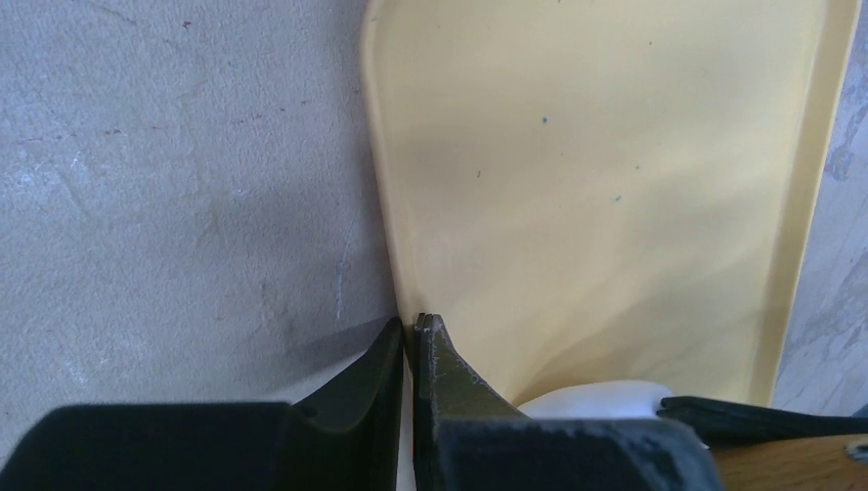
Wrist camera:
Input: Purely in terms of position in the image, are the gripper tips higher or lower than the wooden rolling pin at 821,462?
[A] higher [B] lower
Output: [A]
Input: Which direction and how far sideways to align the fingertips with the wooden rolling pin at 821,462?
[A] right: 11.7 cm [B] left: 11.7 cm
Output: [A]
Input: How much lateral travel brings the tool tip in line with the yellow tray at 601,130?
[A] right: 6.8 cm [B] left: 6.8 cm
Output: [A]
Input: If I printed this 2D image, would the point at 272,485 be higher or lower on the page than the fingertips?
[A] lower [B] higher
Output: [A]
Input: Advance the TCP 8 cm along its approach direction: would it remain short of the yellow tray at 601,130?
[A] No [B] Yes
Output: [A]
